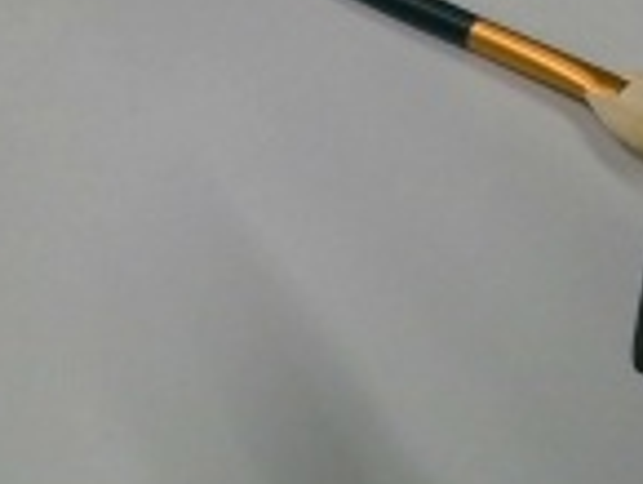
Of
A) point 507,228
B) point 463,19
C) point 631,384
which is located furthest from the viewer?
point 463,19

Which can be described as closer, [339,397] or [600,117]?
[339,397]

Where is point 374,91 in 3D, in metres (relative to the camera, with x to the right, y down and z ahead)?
(0.012, -0.035, 0.221)

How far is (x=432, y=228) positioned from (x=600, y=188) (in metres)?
0.034

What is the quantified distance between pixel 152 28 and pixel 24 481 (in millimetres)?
118

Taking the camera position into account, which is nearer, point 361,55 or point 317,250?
point 317,250

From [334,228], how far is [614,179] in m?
0.056

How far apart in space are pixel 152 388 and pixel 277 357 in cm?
2.5

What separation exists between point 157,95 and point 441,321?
9.0cm

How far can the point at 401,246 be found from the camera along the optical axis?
0.649 feet

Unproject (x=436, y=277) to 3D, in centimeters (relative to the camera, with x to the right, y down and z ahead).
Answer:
(2.2, 0.7, 19.3)

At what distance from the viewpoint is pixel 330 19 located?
0.235 metres

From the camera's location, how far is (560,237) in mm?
195

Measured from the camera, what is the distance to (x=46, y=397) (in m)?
0.189

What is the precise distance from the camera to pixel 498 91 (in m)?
0.216

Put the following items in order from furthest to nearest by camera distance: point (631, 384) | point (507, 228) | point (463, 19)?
1. point (463, 19)
2. point (507, 228)
3. point (631, 384)

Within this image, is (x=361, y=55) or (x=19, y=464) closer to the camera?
(x=19, y=464)

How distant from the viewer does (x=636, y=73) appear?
8.43 inches

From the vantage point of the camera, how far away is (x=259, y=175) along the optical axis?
0.213 meters

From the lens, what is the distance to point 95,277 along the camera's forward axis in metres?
0.203

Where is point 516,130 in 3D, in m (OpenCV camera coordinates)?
(0.041, -0.024, 0.210)

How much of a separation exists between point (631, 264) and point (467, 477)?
52 mm

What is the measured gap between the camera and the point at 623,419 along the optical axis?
0.174 metres
